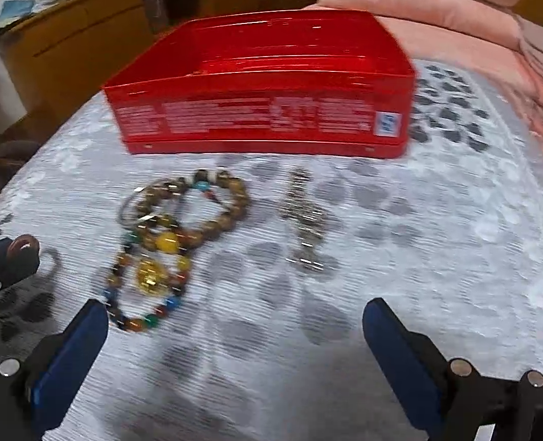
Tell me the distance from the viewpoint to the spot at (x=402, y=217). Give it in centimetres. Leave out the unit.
18.5
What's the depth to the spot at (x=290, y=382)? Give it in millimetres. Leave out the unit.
128
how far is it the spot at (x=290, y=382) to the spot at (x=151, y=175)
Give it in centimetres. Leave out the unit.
18.4
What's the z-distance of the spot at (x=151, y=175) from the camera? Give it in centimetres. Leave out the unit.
23.3
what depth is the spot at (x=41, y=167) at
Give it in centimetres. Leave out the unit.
26.3
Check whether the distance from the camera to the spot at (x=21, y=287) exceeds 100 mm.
Yes
